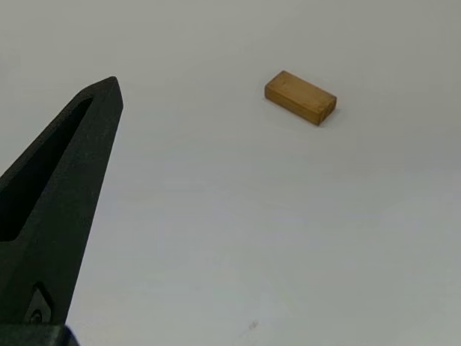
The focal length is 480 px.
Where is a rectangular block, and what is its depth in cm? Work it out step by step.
Location: (300, 97)
Endpoints: (268, 81), (330, 113)
Apparent size = √((330 - 268)² + (113 - 81)²) = 70 px
True size ≈ 6.3 cm
Depth = focal length × true size / apparent size = 480 × 6.3 / 70 = 43.2 cm
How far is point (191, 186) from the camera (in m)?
0.377
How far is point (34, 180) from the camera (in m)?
0.091
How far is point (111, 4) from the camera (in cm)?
57.3
